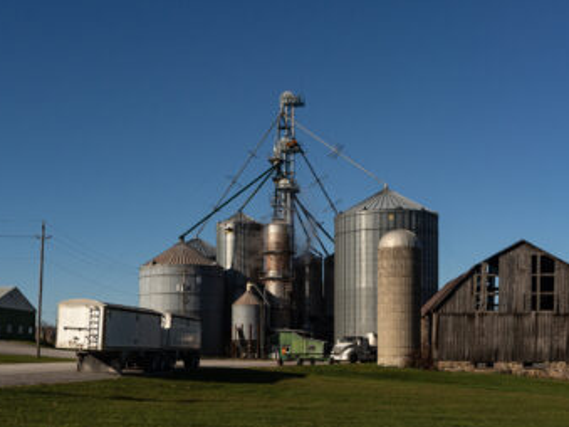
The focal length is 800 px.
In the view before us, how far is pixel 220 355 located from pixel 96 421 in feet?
197

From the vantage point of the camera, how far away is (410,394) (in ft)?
118

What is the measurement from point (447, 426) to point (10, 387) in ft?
47.6

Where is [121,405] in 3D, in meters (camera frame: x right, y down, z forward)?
(-4.80, 5.69, 23.26)

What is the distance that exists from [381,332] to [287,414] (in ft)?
136

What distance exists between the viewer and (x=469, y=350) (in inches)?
2416

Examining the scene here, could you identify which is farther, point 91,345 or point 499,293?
point 499,293

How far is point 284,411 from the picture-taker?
24077 mm

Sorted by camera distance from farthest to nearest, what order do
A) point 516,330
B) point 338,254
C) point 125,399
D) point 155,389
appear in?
point 338,254 → point 516,330 → point 155,389 → point 125,399

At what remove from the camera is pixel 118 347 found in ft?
124

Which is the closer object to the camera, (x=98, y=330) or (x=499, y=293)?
(x=98, y=330)

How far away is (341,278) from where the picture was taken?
7491 cm

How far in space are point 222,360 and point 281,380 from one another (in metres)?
28.9

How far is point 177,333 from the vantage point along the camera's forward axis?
46574mm

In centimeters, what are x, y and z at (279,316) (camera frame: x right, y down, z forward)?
(-52, 1003, 7813)

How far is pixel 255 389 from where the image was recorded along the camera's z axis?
1354 inches

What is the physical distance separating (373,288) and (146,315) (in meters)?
34.7

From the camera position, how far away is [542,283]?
201 feet

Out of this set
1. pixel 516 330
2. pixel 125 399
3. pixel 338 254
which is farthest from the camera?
pixel 338 254

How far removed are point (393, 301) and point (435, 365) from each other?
566cm

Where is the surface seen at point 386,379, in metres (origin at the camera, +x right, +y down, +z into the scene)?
(6.20, 10.12, 49.82)

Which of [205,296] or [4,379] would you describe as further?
[205,296]

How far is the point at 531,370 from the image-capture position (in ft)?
198
